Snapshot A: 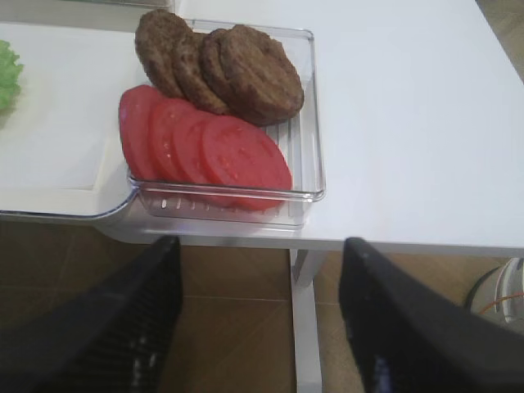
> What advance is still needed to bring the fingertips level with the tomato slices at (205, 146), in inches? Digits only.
6.5
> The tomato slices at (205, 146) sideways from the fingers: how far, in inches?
1.6 left
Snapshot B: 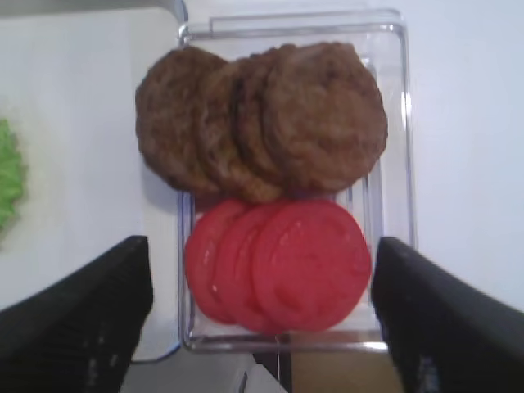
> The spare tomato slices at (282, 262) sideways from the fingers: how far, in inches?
0.5 right
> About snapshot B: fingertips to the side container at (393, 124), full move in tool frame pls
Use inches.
3.5 right, 0.3 up and 6.3 forward
